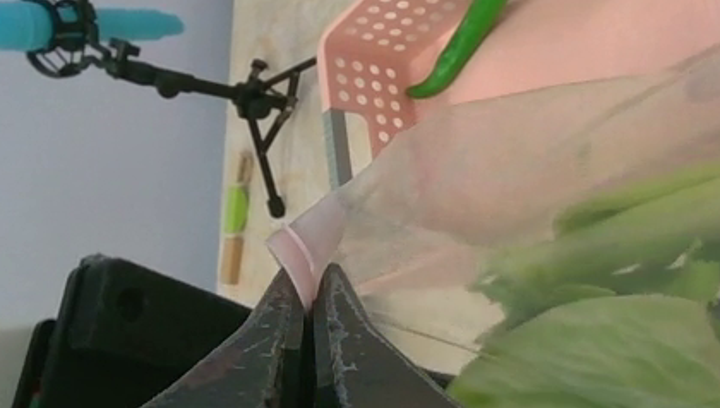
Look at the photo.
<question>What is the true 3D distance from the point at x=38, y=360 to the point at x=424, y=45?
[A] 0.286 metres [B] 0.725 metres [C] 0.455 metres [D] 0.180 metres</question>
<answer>C</answer>
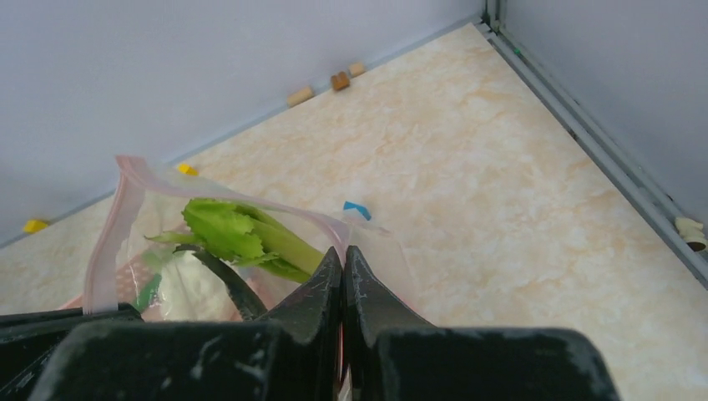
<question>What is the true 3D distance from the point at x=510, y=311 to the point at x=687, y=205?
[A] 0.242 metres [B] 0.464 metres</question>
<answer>A</answer>
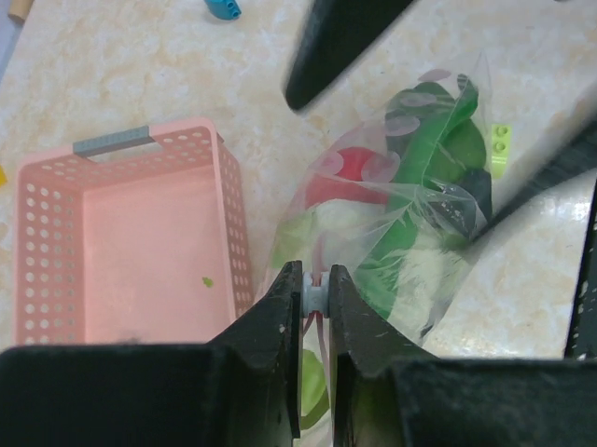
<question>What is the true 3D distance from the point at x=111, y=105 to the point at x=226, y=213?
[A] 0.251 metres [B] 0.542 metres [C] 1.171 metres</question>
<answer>A</answer>
